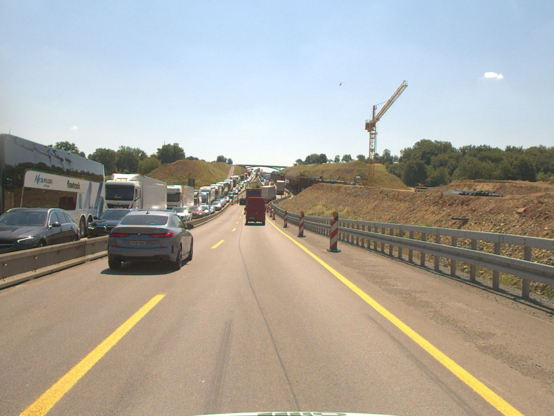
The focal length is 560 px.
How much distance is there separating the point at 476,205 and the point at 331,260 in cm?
1882

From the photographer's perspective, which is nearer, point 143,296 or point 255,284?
point 143,296

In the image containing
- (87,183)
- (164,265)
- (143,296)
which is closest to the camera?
(143,296)

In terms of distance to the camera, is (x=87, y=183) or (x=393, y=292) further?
(x=87, y=183)

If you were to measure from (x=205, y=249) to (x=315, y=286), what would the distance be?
433 inches

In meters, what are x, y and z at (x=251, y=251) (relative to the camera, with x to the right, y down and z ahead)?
(-0.99, 1.59, 21.51)

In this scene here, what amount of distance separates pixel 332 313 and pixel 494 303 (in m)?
3.34

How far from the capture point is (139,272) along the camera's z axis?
1365 centimetres

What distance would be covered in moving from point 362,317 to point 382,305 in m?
1.32

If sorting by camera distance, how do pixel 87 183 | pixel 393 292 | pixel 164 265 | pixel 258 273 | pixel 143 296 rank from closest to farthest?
pixel 143 296, pixel 393 292, pixel 164 265, pixel 258 273, pixel 87 183

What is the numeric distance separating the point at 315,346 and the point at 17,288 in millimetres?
6863

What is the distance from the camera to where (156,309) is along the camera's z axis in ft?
28.2

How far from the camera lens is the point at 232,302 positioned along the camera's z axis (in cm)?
936

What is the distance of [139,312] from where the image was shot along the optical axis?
27.1ft

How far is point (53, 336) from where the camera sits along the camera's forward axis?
6.49 m

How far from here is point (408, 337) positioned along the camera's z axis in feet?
23.2

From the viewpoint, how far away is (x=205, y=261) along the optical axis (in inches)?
669

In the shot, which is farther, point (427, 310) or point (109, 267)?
point (109, 267)

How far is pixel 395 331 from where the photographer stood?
726 cm

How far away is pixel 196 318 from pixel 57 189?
18.4 meters

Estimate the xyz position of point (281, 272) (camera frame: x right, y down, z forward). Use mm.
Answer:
(119, 1539, 14080)

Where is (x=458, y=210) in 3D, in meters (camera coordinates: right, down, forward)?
(11.53, 0.13, 35.55)

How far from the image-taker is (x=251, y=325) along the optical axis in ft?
24.5
